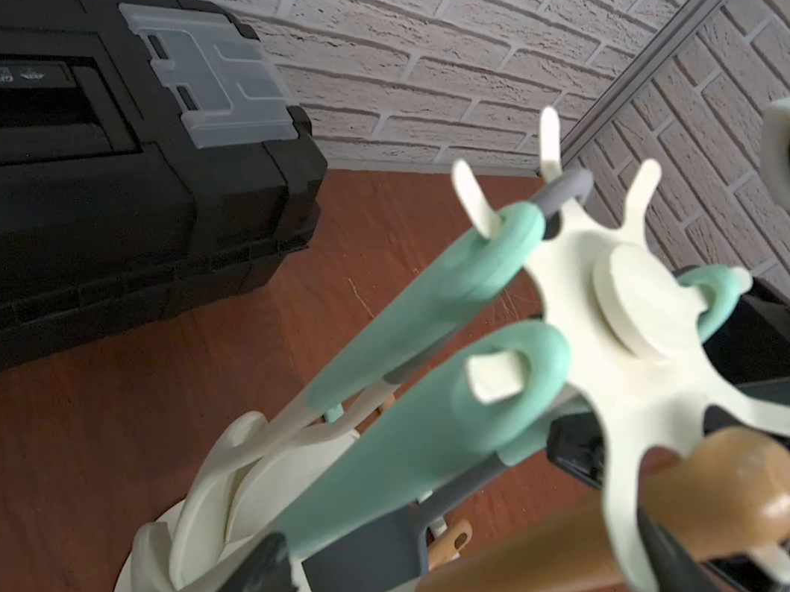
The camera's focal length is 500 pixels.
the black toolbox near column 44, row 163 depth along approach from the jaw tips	0.213 m
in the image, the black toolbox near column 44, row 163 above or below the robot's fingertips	above
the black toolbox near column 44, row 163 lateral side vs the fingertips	left
